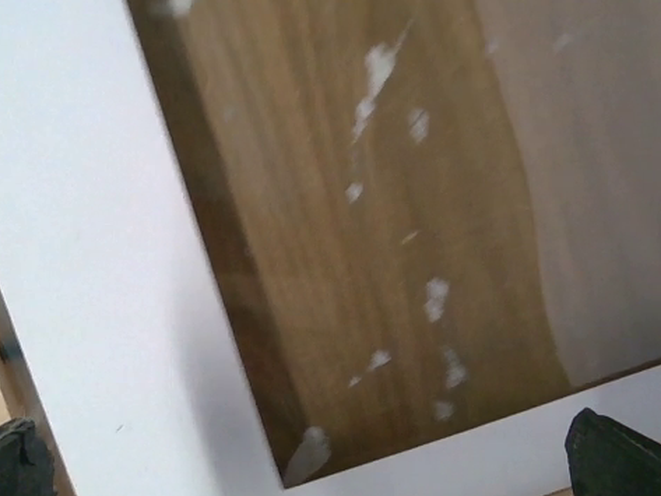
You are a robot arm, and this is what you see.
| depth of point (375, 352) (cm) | 16 |
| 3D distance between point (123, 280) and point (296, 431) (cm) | 7 |
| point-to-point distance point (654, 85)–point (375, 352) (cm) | 11 |
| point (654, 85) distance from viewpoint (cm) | 17 |
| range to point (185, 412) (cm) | 15 |
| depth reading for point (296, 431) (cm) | 16 |
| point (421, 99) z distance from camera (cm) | 16 |
